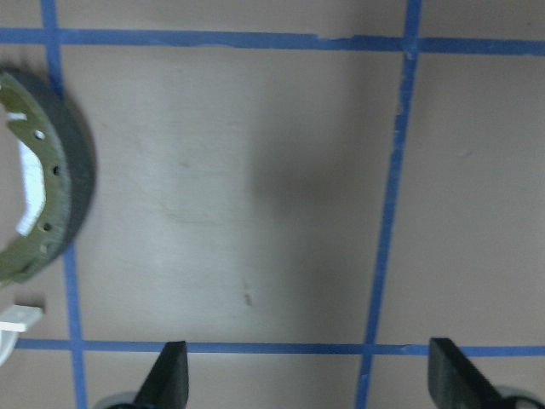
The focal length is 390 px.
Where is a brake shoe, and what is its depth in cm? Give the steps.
Pixel: (43, 214)
Edges: (48, 85), (48, 265)
Apparent size = 265 − 85 = 180 px
True size ≈ 12.5 cm
Depth = focal length × true size / apparent size = 390 × 12.5 / 180 = 27.1 cm
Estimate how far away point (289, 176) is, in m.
0.292
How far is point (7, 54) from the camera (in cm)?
26.5
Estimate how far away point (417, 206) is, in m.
0.300
